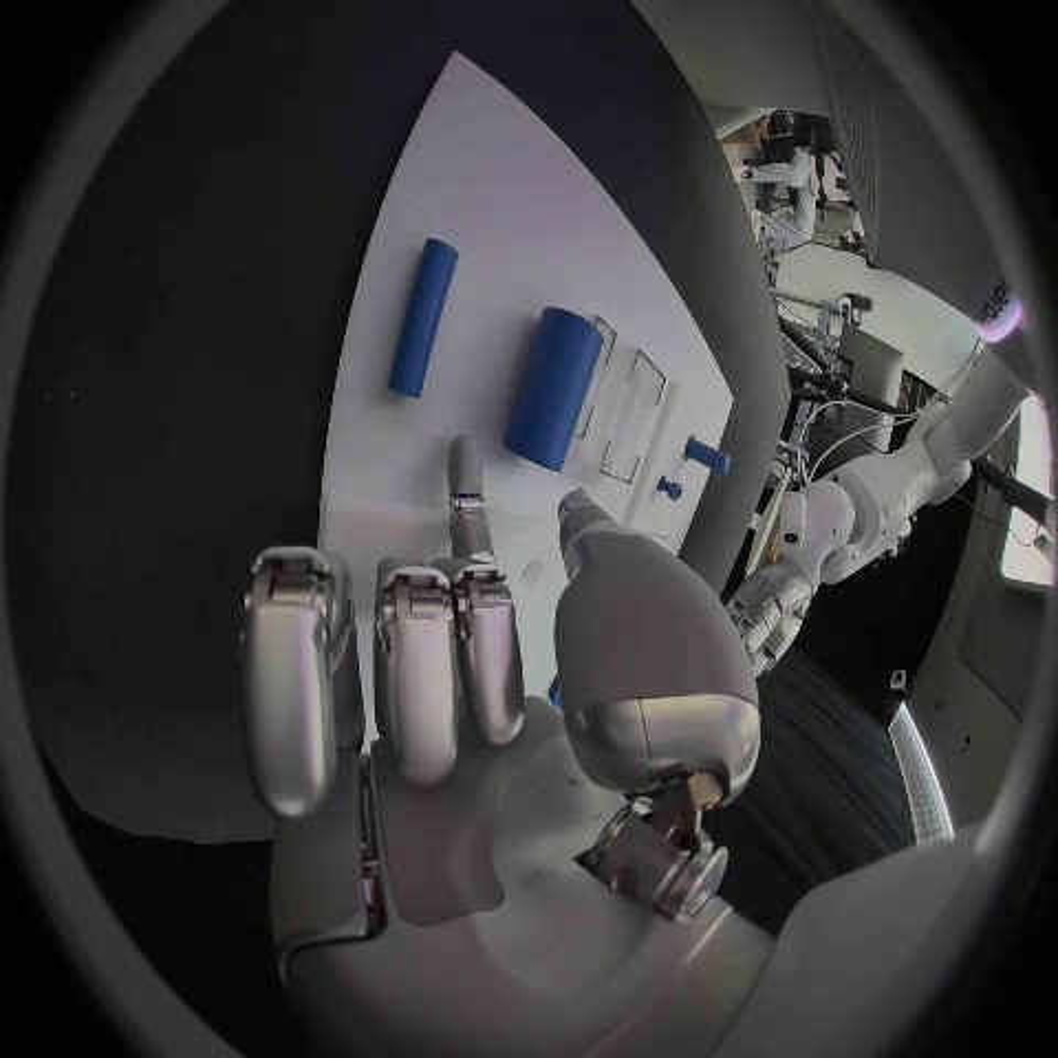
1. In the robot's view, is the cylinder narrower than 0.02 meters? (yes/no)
No.
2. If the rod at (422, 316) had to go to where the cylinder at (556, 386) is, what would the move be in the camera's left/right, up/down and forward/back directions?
Right: 0.053 meters, down: 0.014 meters, forward: 0.029 meters.
